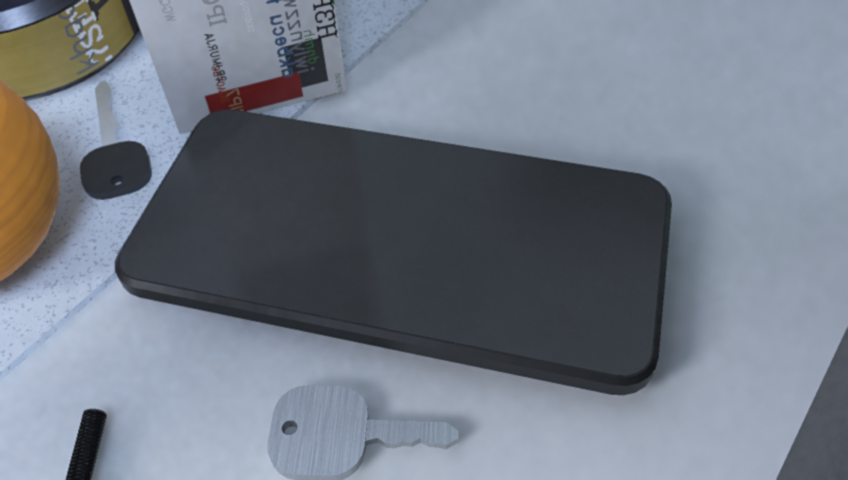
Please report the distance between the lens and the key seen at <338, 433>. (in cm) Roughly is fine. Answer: 20
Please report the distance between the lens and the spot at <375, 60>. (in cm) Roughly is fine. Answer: 29
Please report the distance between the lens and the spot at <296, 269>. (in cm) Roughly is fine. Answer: 22
